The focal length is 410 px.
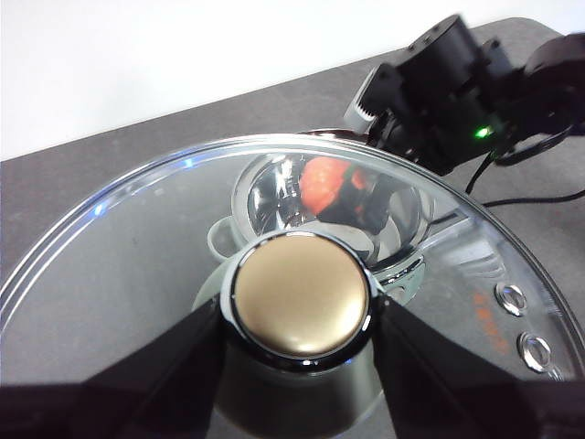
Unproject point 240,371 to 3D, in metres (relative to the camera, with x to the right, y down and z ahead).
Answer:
(-0.016, 0.041, 0.113)

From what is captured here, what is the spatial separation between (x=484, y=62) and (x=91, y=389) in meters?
0.339

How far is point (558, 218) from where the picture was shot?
63.5cm

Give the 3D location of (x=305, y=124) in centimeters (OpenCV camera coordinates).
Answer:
(1.2, -18.2, 79.3)

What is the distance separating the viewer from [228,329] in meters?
0.108

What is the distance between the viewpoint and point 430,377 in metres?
0.083

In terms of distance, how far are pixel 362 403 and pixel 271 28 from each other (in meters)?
0.803

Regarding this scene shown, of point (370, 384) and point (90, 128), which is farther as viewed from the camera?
point (90, 128)

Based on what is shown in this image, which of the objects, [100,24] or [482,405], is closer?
[482,405]

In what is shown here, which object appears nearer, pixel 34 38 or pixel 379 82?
pixel 379 82

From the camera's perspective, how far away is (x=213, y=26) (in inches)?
29.55

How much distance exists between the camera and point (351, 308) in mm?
107

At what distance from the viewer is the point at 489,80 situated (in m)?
0.318

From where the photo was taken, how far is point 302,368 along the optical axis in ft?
0.326

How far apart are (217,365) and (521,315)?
133 mm

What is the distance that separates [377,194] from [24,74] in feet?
2.303

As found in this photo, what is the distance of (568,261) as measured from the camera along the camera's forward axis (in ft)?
1.915

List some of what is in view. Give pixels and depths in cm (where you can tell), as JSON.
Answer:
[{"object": "pumpkin", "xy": [321, 183], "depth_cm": 21.1}, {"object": "pot", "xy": [265, 192]}, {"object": "glass lid", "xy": [137, 238]}]
